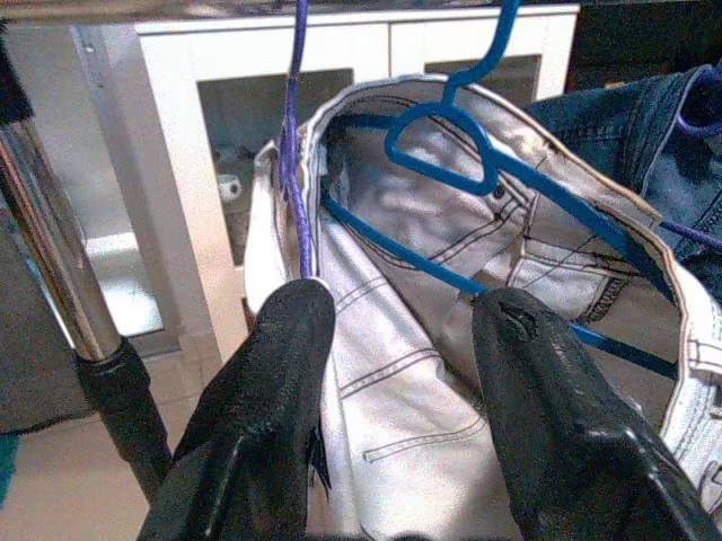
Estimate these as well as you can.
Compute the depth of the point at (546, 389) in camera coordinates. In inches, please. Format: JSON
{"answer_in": 3}
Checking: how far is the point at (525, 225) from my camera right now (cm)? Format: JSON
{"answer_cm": 24}
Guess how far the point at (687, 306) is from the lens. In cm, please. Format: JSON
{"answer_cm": 16}
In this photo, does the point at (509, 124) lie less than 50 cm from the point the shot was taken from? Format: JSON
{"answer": true}
